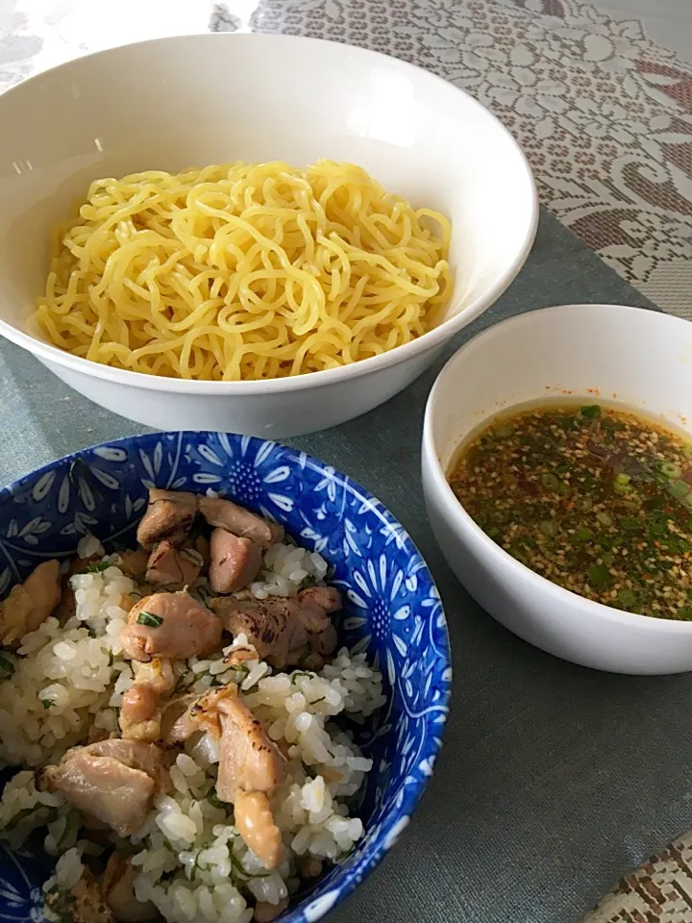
What is the length of the yellow ramen noodle at its widest or tallest, whichever is longer?
1. 98 millimeters
2. 157 millimeters
2
Before I go further, how long is the grilled chicken piece at pixel (x=110, y=781)?
1. 38 millimeters
2. 73 millimeters
3. 10 millimeters
4. 20 millimeters
1
What depth does the camera see the yellow ramen noodle at?
1. 468 millimeters
2. 227 millimeters
1
How far away does the grilled chicken piece at pixel (x=110, y=781) sit from the point where this was shot?
1. 156 millimeters
2. 342 millimeters
2
